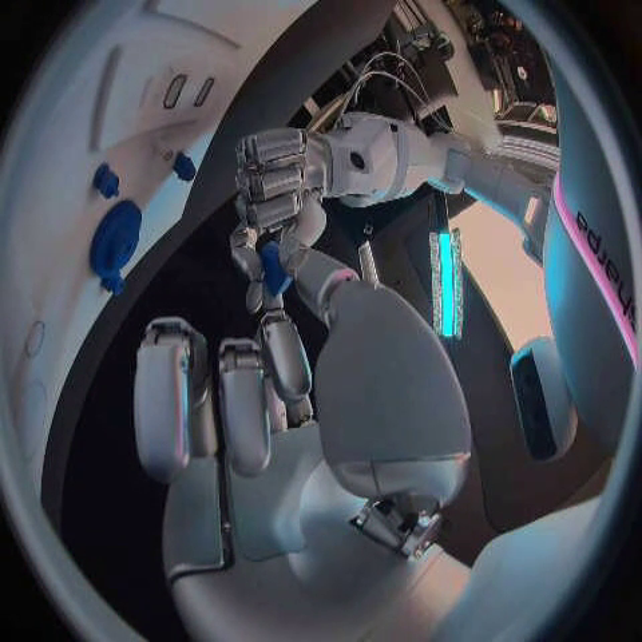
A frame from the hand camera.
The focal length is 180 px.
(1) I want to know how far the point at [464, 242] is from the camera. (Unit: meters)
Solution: 1.56 m
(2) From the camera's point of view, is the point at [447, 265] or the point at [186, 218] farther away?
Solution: The point at [447, 265]
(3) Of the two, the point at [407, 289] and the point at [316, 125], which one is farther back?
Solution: The point at [407, 289]
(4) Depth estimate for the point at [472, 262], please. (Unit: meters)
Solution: 1.45 m
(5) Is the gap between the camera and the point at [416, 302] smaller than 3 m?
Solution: Yes
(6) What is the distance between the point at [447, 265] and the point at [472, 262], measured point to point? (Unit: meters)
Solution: 1.47 m
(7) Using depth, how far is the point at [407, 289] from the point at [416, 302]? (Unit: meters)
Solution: 0.22 m
